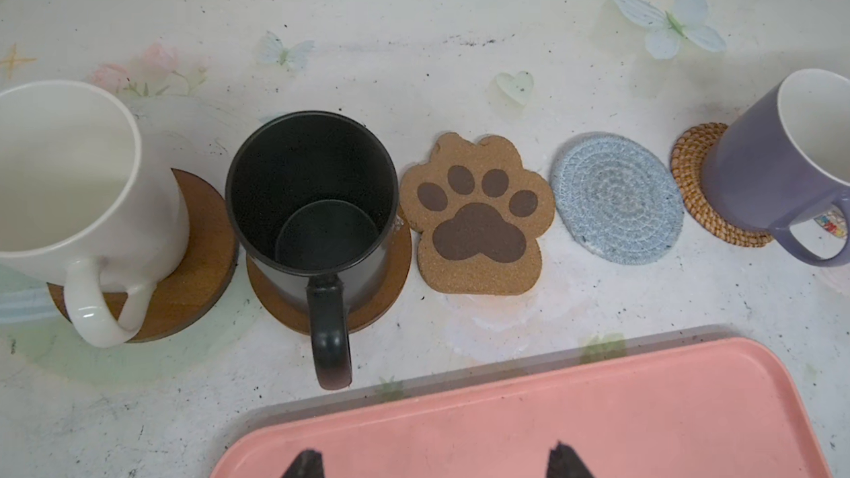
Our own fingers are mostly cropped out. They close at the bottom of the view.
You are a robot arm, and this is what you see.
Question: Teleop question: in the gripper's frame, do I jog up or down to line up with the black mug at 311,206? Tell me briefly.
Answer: Move down.

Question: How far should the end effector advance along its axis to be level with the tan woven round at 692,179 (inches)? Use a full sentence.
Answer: Moving straight along its axis, the tool tip reaches the level of the tan woven round at 692,179 after 11.2 in.

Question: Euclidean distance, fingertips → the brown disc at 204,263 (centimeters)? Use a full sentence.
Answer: From the fingertips, the distance to the brown disc at 204,263 comes to 24.5 cm.

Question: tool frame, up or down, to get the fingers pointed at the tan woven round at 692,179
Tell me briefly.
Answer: Shift down.

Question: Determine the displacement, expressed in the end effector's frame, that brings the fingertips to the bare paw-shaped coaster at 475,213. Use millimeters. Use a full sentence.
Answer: Move the gripper 26 mm right, 58 mm down and 237 mm forward.

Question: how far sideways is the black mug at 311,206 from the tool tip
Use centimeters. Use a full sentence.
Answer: With respect to the gripper tips, the lateral displacement of the black mug at 311,206 is 8.5 cm left.

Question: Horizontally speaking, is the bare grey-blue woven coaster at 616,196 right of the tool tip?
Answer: Yes

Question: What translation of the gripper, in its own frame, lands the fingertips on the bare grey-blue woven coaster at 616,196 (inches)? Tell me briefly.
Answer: Go 5.4 in right, 2.2 in down and 10.3 in forward.

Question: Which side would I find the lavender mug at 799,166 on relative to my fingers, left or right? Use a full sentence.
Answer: In this image, the lavender mug at 799,166 sits on the gripper's right.

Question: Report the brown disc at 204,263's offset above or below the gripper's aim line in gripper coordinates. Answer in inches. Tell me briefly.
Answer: Move the gripper 2.6 in down.

